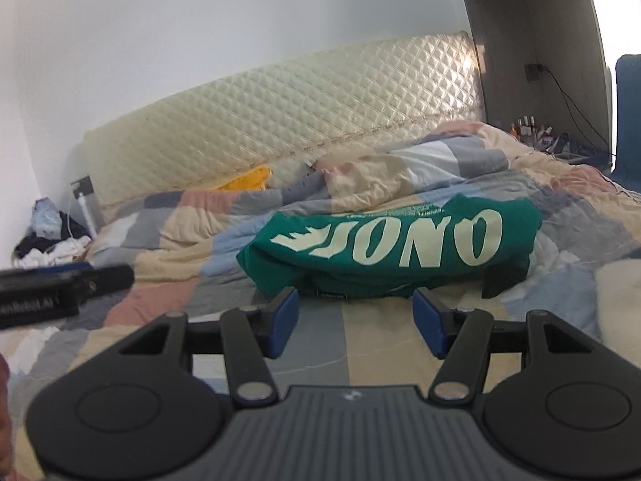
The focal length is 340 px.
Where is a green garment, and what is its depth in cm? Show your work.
Location: (405, 249)
Endpoints: (389, 210), (389, 295)
Span in pixels = 295 - 210 = 85 px
True span ≈ 14.6 cm
Distance from the camera = focal length * true span / span in pixels = 340 * 14.6 / 85 = 58.4 cm
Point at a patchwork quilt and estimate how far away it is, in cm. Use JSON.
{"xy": [181, 241], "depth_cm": 105.8}
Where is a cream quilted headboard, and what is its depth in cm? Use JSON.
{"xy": [375, 94], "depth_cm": 153.1}
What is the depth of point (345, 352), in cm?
44.4
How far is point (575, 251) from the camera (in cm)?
51.3
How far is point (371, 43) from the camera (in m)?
1.480
